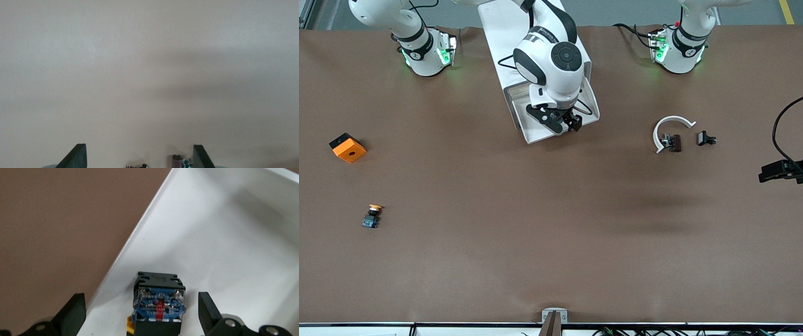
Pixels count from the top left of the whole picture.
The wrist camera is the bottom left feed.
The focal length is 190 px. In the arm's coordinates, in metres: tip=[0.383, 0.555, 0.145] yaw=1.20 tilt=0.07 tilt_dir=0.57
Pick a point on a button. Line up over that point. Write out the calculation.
Button: pixel (159, 300)
Spot straight below the gripper: (142, 295)
Error right in the image: about 0.013 m
Error up in the image: about 0.011 m, ignoring height (the point only appears below the landing spot because of the viewpoint)
Image right, in the arm's axes = (cos(yaw), sin(yaw)) = (cos(1.20), sin(1.20)) = (0.362, 0.932)
Image up, in the arm's axes = (-sin(yaw), cos(yaw)) = (-0.932, 0.362)
Move = error right * image right + error up * image up = 0.013 * (0.362, 0.932) + 0.011 * (-0.932, 0.362) = (-0.006, 0.016) m
Goal = tip + move = (0.383, 0.555) + (-0.006, 0.016) = (0.377, 0.571) m
Length of the move = sqrt((-0.006)^2 + 0.016^2) = 0.017 m
Already lined up (within 0.02 m)? 0.017 < 0.02, so yes
